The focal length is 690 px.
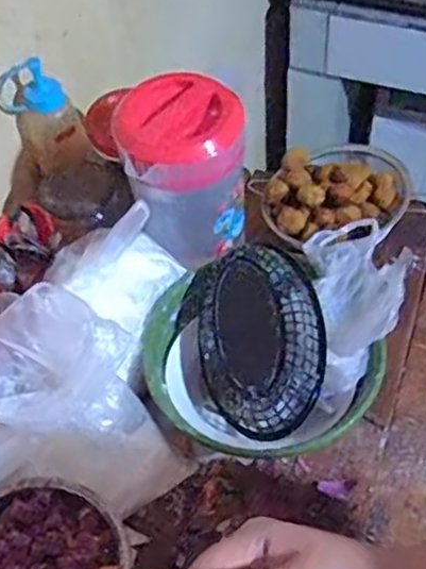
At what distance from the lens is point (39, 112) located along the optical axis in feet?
2.69

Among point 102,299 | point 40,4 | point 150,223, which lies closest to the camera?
point 102,299

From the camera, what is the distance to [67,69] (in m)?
0.92

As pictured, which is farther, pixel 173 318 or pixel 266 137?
pixel 266 137

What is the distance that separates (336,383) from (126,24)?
0.64 meters

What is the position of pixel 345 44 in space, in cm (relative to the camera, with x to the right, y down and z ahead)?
(29.2, -52.0, 154.1)

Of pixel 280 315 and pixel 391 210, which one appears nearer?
pixel 280 315

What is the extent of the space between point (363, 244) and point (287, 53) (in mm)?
984

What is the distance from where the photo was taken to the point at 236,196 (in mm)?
736

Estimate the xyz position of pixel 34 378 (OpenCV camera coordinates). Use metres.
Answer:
(-0.165, 0.088, 0.649)

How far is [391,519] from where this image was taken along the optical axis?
65.9 centimetres

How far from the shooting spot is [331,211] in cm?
81.7

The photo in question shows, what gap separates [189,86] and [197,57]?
1005 millimetres

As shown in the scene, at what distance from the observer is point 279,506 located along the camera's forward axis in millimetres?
663

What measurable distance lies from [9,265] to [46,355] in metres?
0.15

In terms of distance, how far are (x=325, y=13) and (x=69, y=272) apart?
3.513 feet

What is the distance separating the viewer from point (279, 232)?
2.654 ft

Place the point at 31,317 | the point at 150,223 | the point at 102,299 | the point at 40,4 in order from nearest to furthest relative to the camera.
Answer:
the point at 31,317 < the point at 102,299 < the point at 150,223 < the point at 40,4

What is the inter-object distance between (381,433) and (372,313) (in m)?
0.13

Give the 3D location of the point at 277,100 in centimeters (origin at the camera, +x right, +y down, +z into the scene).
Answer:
(15.7, -43.4, 168.4)

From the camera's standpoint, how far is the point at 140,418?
68.5 cm

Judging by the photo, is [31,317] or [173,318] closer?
[31,317]

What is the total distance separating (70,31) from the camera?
0.91 meters
